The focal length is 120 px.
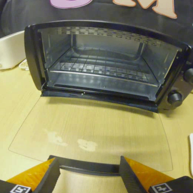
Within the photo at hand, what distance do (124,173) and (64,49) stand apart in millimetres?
344

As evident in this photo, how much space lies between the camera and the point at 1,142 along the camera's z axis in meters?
0.170

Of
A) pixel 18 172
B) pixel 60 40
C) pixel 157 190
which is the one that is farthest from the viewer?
pixel 60 40

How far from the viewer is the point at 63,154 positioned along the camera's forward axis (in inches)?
6.88

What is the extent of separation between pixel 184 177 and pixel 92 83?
258 millimetres

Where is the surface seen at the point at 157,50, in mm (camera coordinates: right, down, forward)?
(156, -140, 263)

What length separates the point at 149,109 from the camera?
0.821 feet

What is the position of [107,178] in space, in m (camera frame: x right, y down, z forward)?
(0.019, 0.145, 0.148)

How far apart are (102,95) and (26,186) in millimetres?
227

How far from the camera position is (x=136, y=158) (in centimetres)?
17.9

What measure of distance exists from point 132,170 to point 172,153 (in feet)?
0.546

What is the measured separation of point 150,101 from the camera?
25.5 centimetres

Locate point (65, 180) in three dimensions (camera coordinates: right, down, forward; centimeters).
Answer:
(-4.8, 14.5, 13.9)

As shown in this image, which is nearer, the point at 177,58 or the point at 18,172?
the point at 18,172

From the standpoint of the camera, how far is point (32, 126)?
21.1 centimetres

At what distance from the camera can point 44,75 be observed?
0.773 ft

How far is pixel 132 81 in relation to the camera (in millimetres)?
267

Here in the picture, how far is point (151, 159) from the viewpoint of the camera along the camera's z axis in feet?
0.589

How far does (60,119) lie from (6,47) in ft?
1.270

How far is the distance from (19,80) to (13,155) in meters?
0.271

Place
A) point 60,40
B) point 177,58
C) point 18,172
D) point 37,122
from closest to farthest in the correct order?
point 18,172, point 177,58, point 37,122, point 60,40

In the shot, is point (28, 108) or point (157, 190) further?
point (28, 108)
